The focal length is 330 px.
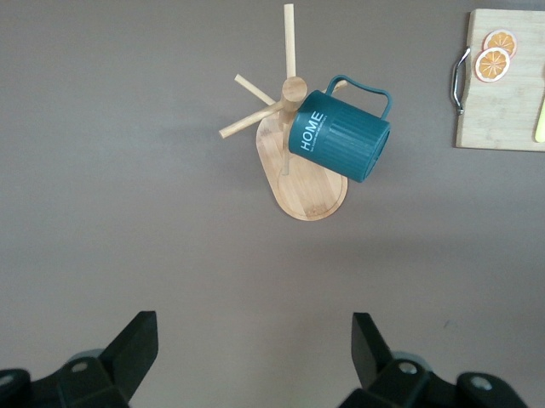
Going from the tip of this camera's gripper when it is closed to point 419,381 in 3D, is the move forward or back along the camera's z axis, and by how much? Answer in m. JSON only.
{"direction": "back", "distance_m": 0.064}

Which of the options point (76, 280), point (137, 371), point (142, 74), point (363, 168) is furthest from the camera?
point (76, 280)

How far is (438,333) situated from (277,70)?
1.974 ft

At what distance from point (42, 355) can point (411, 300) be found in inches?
29.38

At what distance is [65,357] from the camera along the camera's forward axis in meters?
0.657

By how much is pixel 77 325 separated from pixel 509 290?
861 millimetres

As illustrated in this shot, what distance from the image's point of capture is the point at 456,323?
2.161 feet

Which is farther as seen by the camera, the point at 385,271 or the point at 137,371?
the point at 385,271

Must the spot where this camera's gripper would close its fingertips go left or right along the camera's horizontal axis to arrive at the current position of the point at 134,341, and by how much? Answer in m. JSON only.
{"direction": "left", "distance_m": 0.045}

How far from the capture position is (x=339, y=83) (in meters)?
0.435

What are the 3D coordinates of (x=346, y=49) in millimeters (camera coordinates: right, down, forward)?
(128, -285, 592)

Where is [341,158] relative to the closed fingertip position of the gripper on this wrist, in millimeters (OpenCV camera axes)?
(84, -117, 201)

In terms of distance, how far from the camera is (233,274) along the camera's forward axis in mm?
640

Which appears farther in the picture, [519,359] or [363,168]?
[519,359]

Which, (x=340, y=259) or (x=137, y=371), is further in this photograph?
(x=340, y=259)

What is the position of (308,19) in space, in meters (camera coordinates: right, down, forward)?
(0.060, -0.336, 0.584)

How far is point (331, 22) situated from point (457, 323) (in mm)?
629

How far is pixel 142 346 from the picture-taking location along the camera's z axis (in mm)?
137

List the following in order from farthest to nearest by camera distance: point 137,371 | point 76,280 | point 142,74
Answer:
point 76,280 → point 142,74 → point 137,371

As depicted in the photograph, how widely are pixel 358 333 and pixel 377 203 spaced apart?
0.519 metres

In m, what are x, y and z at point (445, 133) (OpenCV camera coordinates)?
(0.318, -0.138, 0.612)

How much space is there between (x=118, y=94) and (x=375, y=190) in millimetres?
505

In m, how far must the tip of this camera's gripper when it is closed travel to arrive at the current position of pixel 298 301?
0.503

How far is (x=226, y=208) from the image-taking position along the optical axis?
625 mm

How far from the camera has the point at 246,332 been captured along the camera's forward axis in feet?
2.151

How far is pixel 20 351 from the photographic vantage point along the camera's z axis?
0.654 m

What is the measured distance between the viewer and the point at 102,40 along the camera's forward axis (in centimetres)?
58.4
